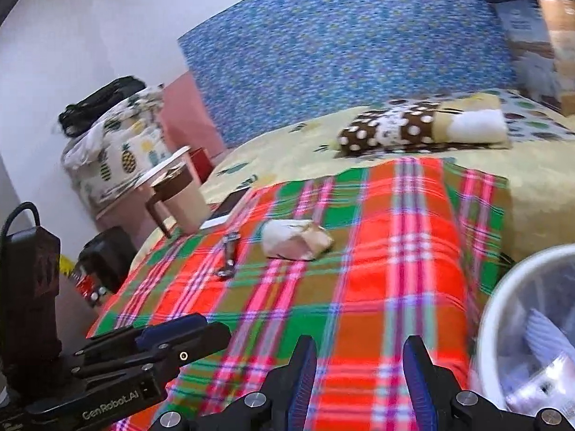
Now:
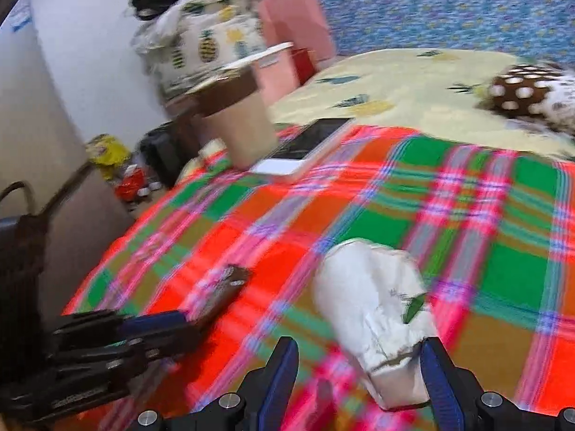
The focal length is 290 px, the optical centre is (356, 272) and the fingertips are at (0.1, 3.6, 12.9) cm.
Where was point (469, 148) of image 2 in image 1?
[315, 178]
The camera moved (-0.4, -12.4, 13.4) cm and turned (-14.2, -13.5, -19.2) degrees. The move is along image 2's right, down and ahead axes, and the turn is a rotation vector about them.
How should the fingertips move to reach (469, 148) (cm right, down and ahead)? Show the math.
In image 1: (315, 178)
Lens distortion: too large to triangulate
Depth ≈ 24.4 cm
Right of the camera ≈ 10.8 cm
Down from the camera ≈ -11.9 cm
From the fingertips = (right, down, depth) − fingertips = (10.8, -11.9, 24.4) − (0.1, 3.6, 12.9) = (10.7, -15.5, 11.5) cm
Between the fingers? no
